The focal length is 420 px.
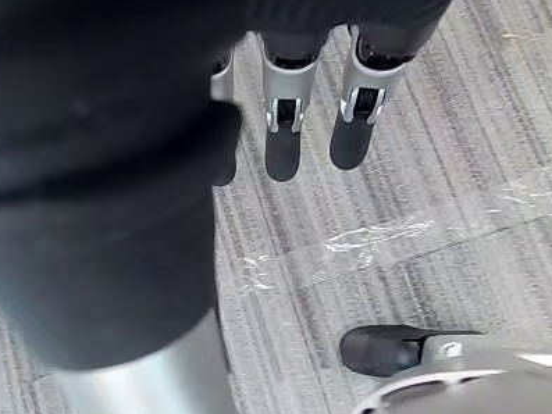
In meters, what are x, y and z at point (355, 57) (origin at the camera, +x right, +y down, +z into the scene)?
(0.023, -0.044, 0.137)

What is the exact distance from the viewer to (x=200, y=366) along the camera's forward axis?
57 millimetres

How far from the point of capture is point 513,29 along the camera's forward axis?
619 mm

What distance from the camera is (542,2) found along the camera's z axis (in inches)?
24.39

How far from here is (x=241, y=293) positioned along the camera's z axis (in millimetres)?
621

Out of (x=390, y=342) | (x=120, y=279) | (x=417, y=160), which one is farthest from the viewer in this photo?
(x=417, y=160)

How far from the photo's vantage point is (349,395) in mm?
559

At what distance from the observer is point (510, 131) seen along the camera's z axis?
23.29 inches

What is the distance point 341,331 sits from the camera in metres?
0.579

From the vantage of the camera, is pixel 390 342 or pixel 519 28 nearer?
pixel 390 342

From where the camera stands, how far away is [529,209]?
567 millimetres

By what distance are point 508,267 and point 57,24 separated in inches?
24.03

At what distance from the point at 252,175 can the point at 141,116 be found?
0.612m

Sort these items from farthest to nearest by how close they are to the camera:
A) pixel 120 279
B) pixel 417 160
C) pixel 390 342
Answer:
pixel 417 160
pixel 390 342
pixel 120 279

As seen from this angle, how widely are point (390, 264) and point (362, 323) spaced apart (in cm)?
8.8

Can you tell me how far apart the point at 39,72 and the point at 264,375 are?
606 mm

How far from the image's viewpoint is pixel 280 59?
0.468 feet

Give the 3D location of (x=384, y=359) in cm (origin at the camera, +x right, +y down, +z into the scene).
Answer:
(13.1, 18.4, 50.5)

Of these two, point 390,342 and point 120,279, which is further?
point 390,342

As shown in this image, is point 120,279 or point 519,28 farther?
point 519,28

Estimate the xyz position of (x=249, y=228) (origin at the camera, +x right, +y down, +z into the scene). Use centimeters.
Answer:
(-4.1, 3.3, 63.9)

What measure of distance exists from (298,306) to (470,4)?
0.469 metres

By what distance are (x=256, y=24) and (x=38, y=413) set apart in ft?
2.628
